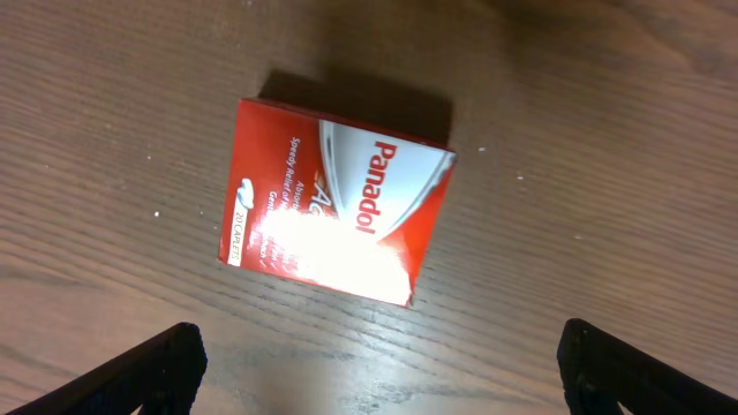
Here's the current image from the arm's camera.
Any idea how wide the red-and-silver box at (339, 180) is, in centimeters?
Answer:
8.2 centimeters wide.
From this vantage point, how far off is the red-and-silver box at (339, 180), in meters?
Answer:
Roughly 0.144 meters from the viewpoint.
